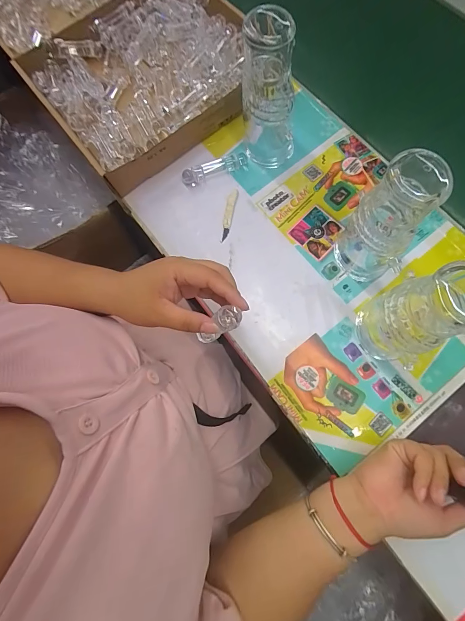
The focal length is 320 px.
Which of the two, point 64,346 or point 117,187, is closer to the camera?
point 64,346

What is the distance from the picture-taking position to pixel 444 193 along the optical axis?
9.58 inches

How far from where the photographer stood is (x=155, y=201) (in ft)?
1.516

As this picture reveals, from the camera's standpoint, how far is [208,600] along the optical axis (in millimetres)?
301

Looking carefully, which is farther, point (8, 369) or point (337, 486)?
point (337, 486)

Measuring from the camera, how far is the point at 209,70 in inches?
17.40

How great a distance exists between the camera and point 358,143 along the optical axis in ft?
1.449

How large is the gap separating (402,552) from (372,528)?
9.0 cm

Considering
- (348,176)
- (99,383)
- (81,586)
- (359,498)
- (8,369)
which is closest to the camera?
(81,586)

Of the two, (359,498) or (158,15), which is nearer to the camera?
(359,498)

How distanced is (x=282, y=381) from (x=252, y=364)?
4.3cm

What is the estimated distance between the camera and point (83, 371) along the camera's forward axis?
260 mm

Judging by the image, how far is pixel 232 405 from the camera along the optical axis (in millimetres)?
454

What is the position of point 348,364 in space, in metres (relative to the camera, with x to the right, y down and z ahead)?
(0.145, 0.064, 0.394)

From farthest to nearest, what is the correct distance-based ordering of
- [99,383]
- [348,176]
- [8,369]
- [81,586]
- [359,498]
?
1. [348,176]
2. [359,498]
3. [99,383]
4. [8,369]
5. [81,586]

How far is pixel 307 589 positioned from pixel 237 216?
1.372 feet

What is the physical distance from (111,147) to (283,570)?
0.545 meters

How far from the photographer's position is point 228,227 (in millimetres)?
439

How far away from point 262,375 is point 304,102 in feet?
1.363

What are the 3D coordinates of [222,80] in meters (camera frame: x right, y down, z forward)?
(-0.014, -0.338, 0.439)

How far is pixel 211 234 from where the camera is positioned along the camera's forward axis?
1.444 feet

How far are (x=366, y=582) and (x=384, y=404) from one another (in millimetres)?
626

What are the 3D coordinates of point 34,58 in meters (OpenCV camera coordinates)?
(-0.297, -0.380, 0.462)
